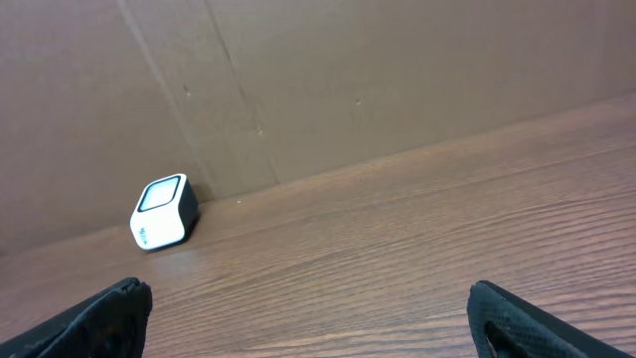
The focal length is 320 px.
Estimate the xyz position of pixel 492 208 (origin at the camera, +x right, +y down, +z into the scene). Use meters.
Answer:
(0.219, 0.038, 0.396)

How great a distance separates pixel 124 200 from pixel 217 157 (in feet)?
0.827

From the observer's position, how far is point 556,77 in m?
0.542

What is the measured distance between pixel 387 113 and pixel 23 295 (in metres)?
0.728

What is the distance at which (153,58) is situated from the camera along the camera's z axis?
575 millimetres

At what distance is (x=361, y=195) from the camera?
521 mm

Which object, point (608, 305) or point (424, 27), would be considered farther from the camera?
point (424, 27)

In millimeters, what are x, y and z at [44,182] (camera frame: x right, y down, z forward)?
(-608, 11, 716)

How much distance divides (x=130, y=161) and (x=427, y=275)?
61.9 centimetres

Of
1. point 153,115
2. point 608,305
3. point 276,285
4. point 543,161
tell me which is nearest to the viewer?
point 608,305

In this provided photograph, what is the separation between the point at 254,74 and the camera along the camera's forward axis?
0.577 meters

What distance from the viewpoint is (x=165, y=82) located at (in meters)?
0.592

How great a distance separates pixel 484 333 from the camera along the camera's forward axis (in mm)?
86

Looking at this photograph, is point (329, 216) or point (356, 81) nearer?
point (329, 216)

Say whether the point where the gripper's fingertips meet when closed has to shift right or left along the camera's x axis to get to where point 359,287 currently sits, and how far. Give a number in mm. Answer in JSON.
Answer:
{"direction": "right", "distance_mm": 48}

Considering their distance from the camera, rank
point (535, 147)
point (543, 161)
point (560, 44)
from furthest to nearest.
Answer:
point (560, 44)
point (535, 147)
point (543, 161)

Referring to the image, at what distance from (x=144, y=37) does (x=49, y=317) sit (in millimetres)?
474

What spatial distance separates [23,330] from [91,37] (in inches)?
19.08

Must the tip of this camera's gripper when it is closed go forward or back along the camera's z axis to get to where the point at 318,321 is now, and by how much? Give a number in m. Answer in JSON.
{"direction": "forward", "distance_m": 0.228}

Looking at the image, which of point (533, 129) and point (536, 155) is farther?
point (533, 129)

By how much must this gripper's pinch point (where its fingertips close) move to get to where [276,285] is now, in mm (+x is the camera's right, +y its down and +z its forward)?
(-46, 96, 296)

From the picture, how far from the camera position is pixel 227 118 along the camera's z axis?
614 mm

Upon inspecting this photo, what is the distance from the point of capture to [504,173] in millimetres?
452

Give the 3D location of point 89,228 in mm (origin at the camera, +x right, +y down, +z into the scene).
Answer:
(-535, 120, 759)

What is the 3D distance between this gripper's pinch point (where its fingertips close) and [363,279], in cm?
27.8

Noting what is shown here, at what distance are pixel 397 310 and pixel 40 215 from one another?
85.8cm

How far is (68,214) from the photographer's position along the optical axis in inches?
29.46
